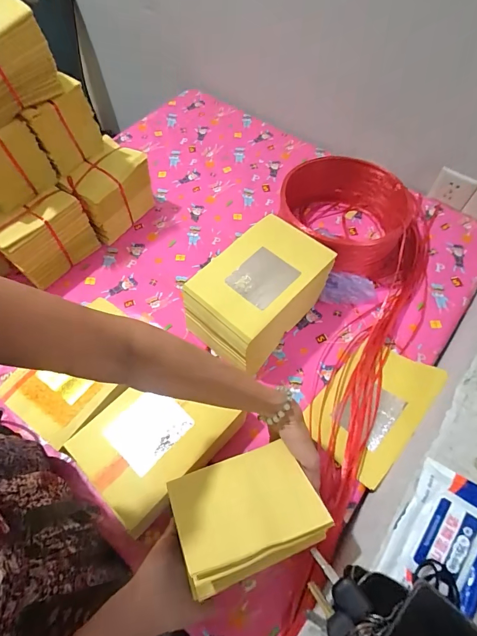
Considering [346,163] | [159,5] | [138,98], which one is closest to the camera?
[346,163]

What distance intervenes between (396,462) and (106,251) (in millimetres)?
714

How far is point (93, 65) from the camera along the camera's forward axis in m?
1.266

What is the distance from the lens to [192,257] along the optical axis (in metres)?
0.798

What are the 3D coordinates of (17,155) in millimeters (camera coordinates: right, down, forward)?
(-402, -296, 640)

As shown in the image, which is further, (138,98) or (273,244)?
(138,98)

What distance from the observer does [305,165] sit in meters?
0.800

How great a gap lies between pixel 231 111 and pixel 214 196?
0.333 meters

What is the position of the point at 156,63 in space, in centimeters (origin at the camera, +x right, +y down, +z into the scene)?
(-27.5, -85.6, 118.2)

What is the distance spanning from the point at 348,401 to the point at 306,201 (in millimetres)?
520

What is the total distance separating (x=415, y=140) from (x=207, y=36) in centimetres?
65.5

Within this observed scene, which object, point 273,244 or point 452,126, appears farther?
point 452,126

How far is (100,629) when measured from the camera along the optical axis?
0.342 meters

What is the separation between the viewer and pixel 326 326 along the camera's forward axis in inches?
27.75

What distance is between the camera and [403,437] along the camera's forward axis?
572 mm

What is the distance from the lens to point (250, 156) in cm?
94.9

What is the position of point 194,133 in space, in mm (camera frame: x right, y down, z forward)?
(-123, -513, 981)

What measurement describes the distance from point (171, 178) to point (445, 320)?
0.736m

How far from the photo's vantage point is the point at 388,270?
29.68 inches

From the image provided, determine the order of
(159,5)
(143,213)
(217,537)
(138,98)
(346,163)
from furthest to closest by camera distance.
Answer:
(138,98) > (159,5) > (143,213) > (346,163) > (217,537)

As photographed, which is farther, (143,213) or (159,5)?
(159,5)

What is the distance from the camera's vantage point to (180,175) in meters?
0.924

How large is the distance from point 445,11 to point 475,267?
18.67 inches
